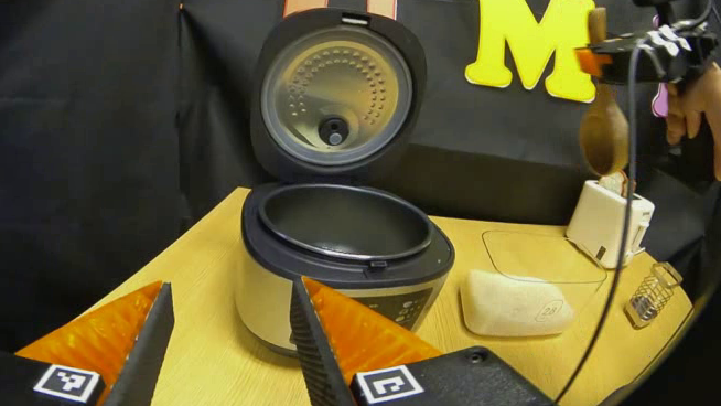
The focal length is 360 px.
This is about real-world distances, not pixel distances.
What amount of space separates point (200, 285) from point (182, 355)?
0.147 meters

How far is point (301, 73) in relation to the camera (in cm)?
39.9

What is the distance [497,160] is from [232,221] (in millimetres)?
603

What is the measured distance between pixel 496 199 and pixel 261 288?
678mm

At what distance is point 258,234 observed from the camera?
33.4 centimetres

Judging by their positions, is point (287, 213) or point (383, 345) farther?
point (287, 213)

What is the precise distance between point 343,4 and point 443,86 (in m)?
0.323

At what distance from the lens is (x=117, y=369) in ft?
0.236

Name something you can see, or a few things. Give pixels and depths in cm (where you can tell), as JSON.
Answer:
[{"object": "white chopstick holder", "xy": [605, 223]}, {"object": "rice cooker", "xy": [351, 257], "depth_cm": 30.3}, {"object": "white bag", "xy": [514, 302], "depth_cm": 44.3}]

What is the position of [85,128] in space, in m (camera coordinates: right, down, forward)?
(-0.639, -0.181, 0.615)

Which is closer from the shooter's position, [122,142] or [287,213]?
[287,213]

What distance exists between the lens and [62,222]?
64.4cm

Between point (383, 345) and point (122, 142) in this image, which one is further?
point (122, 142)

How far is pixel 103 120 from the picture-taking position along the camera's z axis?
2.115 feet

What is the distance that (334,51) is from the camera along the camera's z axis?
15.02 inches

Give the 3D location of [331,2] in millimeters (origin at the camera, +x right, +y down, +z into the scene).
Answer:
(-37, -534, 709)

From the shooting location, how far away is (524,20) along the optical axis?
630mm

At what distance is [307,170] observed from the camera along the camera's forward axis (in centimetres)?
46.3
